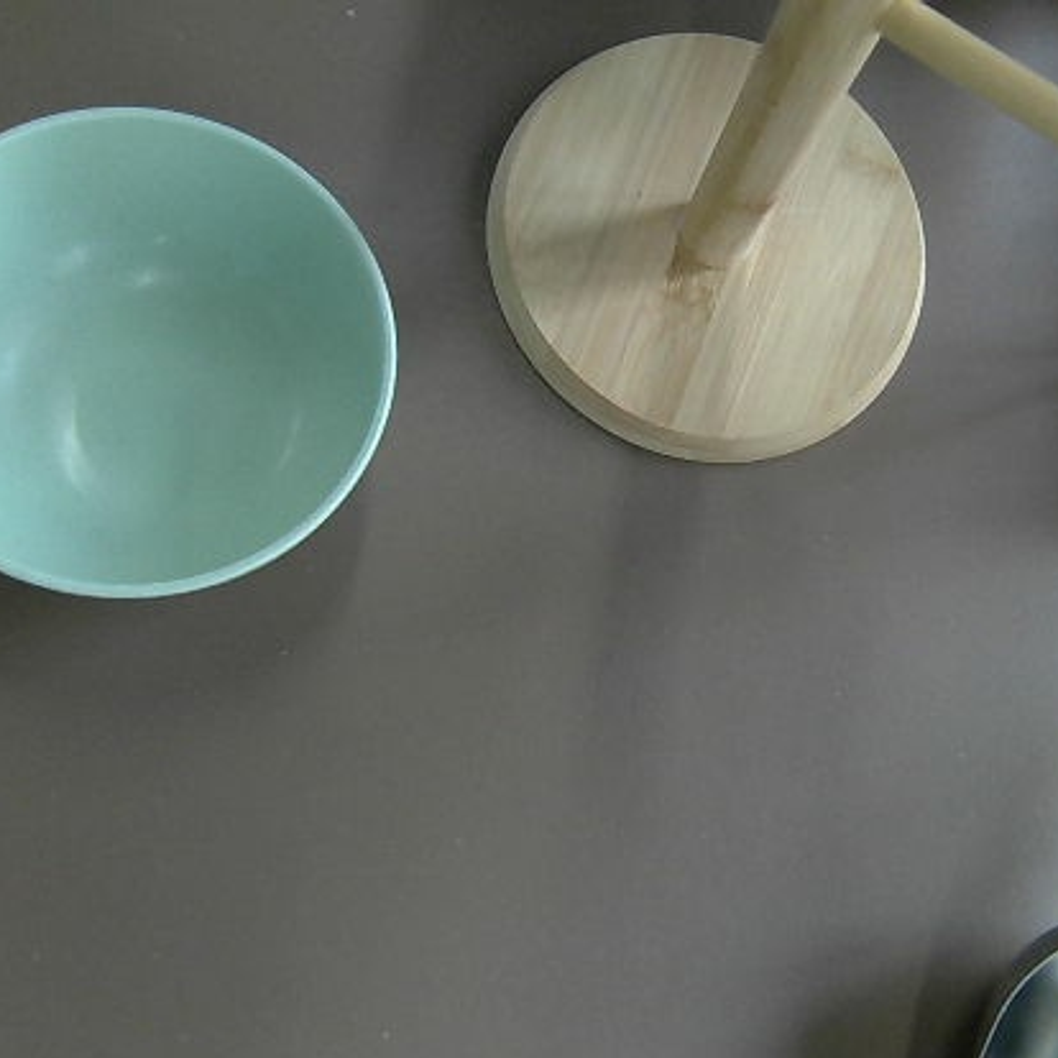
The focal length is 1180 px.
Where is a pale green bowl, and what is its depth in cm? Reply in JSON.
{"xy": [129, 351], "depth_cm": 35.4}
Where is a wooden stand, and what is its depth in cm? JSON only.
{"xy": [709, 261], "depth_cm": 38.5}
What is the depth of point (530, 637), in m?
0.371
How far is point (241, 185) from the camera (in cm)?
33.0
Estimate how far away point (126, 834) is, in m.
0.340
